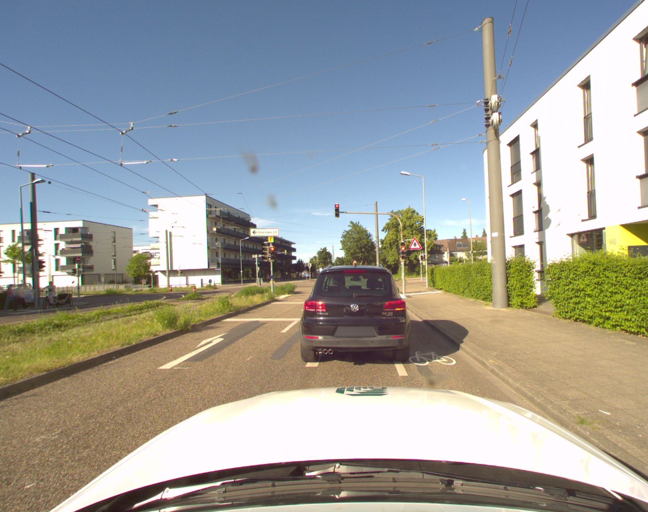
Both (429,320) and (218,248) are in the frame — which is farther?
(218,248)

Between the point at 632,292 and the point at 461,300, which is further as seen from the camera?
the point at 461,300

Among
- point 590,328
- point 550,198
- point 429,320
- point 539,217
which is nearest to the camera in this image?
point 590,328

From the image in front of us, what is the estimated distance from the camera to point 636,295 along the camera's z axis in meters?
5.30

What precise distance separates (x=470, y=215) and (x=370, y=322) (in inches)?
1161

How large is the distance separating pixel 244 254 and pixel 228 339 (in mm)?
70053

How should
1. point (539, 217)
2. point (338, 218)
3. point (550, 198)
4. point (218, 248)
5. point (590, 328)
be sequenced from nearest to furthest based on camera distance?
point (590, 328)
point (550, 198)
point (539, 217)
point (338, 218)
point (218, 248)

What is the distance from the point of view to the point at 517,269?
9.84 meters

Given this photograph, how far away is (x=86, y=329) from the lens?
1035 cm

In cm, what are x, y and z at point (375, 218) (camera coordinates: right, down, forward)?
(883, -605, 5152)

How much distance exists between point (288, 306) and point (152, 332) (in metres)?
7.03

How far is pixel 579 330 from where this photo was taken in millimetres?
6010

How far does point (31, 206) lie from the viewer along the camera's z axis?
26735mm

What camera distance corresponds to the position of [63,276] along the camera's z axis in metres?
64.9

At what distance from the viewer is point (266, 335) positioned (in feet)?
24.9

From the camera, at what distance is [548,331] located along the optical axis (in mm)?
6047

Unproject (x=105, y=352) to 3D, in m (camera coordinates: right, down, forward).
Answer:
(-3.93, 1.75, 6.12)

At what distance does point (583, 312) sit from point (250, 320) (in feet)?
30.0

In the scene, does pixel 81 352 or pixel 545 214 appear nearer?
pixel 81 352

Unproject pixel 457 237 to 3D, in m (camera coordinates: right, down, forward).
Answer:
(32.93, -4.56, 73.84)

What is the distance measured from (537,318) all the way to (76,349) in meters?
10.4

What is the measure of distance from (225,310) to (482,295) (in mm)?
10243

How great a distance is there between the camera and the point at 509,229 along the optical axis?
16843 mm
